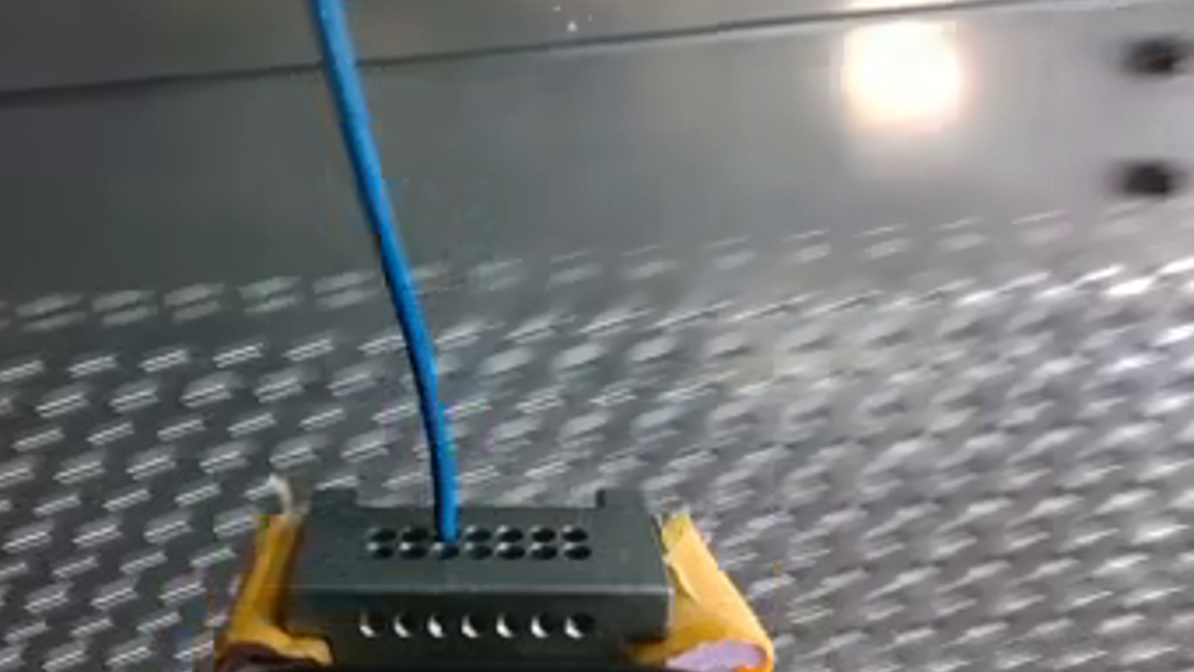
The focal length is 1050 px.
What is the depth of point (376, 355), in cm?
28.2
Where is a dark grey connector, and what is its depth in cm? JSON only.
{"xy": [481, 561], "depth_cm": 11.6}
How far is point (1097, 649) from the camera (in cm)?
30.9
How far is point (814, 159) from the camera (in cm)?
26.3
